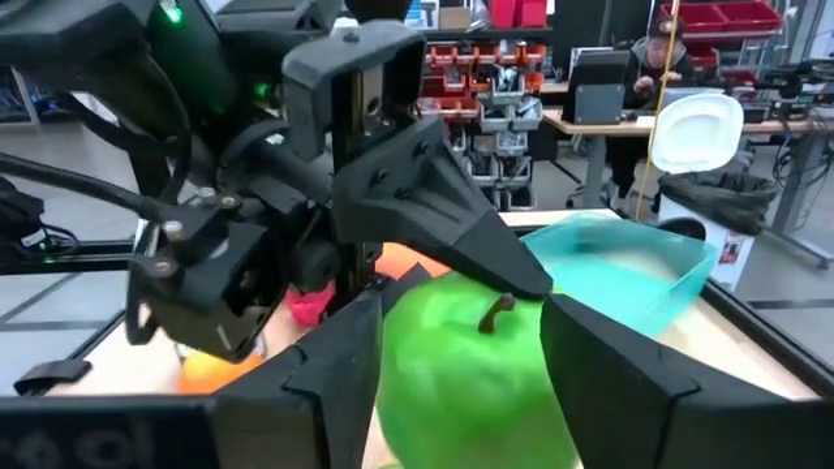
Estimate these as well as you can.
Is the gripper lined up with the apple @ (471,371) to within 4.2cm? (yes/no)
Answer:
Yes
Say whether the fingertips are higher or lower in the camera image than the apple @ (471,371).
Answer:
Higher
